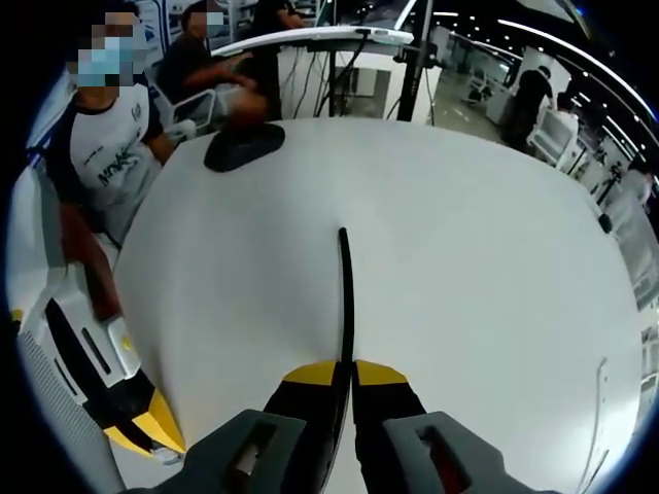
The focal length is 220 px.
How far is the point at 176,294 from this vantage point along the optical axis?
0.135 meters

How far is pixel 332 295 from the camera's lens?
145 mm

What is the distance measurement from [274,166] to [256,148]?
29 mm

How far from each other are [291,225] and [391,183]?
10.9 cm

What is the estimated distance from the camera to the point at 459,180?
0.731 ft

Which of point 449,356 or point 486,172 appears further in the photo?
point 486,172

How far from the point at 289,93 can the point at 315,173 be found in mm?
1311

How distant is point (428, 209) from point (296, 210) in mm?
122

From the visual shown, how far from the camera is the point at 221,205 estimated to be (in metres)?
0.182

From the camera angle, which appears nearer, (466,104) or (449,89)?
(466,104)

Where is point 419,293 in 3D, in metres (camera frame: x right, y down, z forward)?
(0.058, 0.028, 0.148)

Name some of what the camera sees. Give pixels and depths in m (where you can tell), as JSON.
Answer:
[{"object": "cable", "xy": [346, 288]}, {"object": "table", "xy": [237, 237], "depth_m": 0.165}]

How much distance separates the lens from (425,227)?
0.589ft

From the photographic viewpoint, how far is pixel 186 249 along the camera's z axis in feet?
0.511

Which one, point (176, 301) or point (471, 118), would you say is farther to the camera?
point (471, 118)

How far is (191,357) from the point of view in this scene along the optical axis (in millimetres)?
113

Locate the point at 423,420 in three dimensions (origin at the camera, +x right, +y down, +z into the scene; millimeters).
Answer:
(25, 49, 47)

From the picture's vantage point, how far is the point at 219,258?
15.4cm
